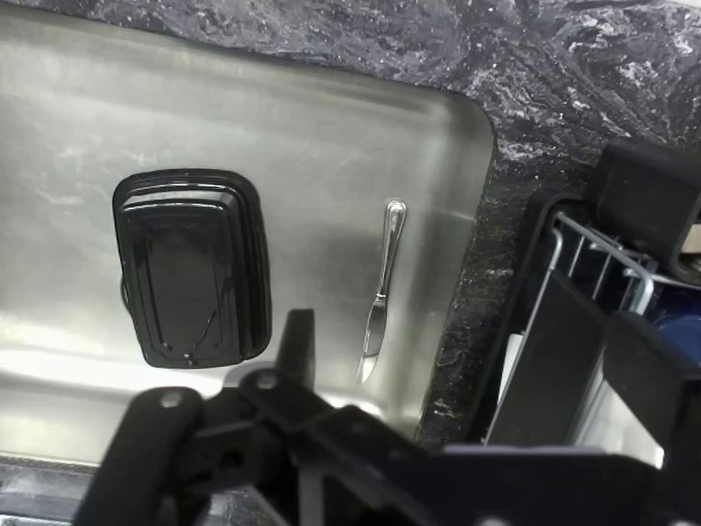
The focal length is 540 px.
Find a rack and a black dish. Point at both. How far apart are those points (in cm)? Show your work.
Rack: pixel (613, 250), depth ≈ 29.5 cm
Black dish: pixel (188, 270), depth ≈ 55.2 cm
Difference across the image ≈ 31.8 cm
Depth difference = 55.2 - 29.5 = 25.7 cm
Straight-line distance = √(difference across the image² + depth difference²) = √(31.8² + 25.7²) = 40.9 cm
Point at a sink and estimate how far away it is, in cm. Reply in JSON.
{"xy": [320, 138], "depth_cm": 53.0}
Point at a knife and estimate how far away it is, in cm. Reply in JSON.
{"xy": [380, 298], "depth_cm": 60.6}
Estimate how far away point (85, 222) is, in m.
0.56
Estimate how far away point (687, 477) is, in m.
0.08
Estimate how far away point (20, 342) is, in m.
0.61
